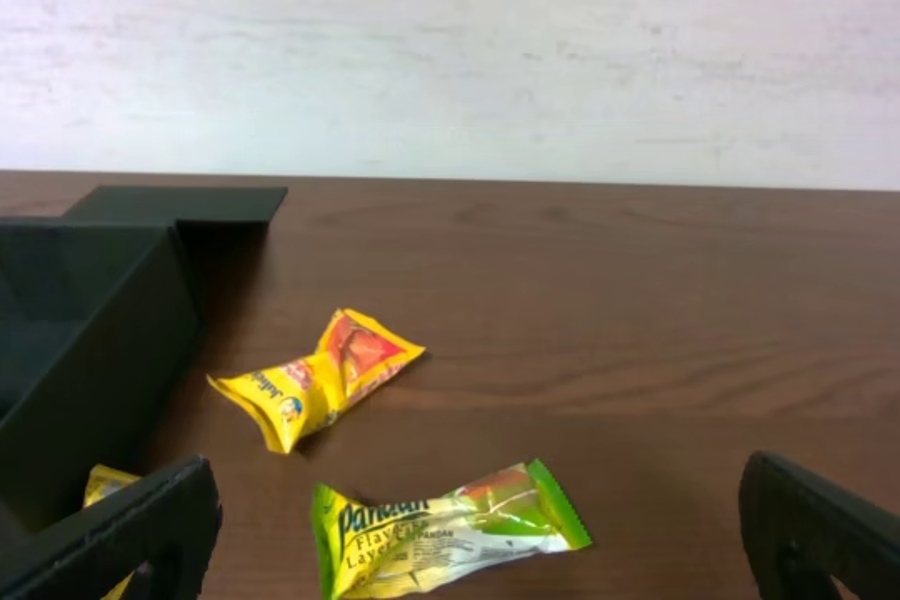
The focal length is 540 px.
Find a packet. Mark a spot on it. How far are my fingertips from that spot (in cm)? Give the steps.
Where the fingertips would meet: pixel (468, 496), depth ≈ 9.5 cm
Packet: pixel (405, 547), depth ≈ 23.1 cm
Forward = object depth − fingertip depth = 23.1 − 9.5 = 13.6 cm
Right of the fingertips ≈ -2.7 cm
Down from the fingertips ≈ 7.2 cm
Total distance = √(forward² + right² + down²) = √(13.6² + (-2.7)² + 7.2²) = 15.6 cm
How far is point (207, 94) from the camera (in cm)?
57.1
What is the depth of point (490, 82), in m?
0.561
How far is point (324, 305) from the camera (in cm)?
40.7
